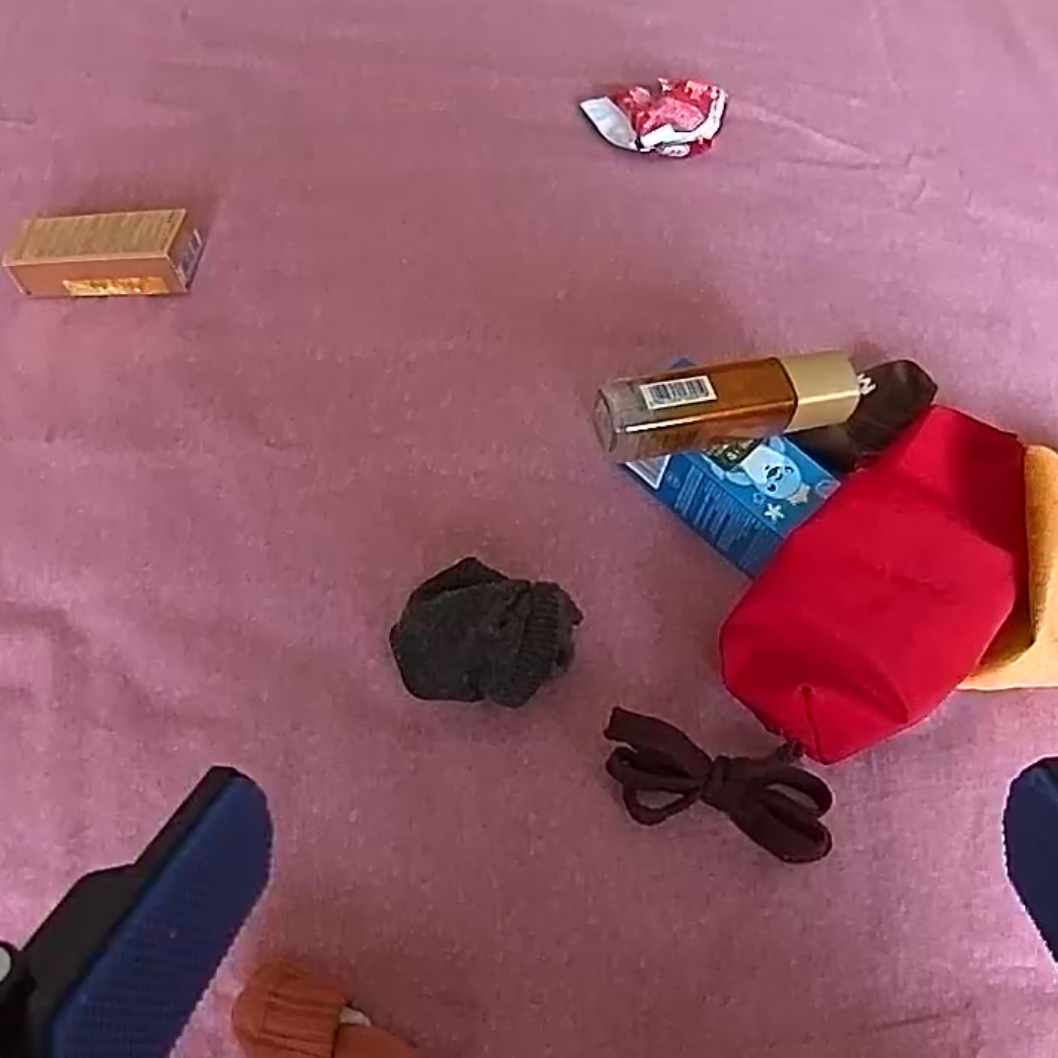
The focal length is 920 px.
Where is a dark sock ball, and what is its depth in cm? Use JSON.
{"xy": [483, 635], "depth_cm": 35.4}
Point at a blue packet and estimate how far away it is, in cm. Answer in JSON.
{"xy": [733, 494], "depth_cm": 40.1}
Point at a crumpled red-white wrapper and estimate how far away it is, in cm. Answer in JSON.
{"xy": [657, 119], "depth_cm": 53.0}
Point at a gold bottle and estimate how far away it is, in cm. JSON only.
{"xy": [728, 401], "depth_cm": 38.6}
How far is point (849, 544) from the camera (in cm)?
38.8
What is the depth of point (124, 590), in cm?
38.9
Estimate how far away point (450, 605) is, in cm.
36.8
